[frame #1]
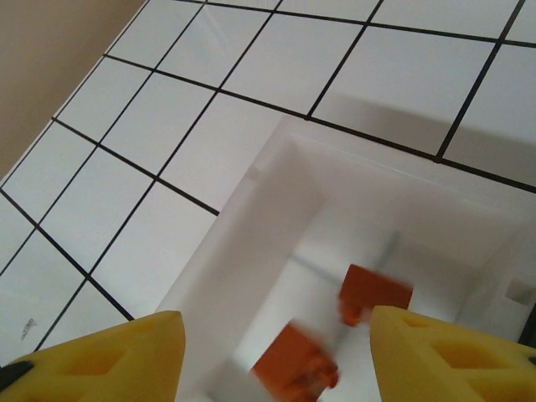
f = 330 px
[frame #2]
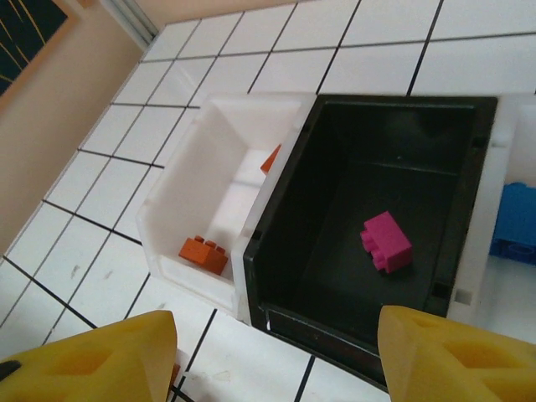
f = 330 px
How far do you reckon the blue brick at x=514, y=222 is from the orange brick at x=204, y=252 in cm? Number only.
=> 22.9
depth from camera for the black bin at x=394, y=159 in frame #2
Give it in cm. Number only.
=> 27.8
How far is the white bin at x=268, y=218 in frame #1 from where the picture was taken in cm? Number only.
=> 17.3
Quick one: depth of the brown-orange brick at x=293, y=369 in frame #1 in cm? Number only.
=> 15.6
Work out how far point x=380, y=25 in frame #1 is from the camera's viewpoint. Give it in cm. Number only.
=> 27.1
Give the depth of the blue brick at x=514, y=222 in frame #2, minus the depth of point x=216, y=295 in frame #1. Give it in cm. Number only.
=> 3.4
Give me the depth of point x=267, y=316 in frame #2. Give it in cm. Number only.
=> 23.1
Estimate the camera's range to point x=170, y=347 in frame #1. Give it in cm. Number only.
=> 8.2
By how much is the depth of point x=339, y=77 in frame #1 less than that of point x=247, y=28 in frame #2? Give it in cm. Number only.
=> 24.1
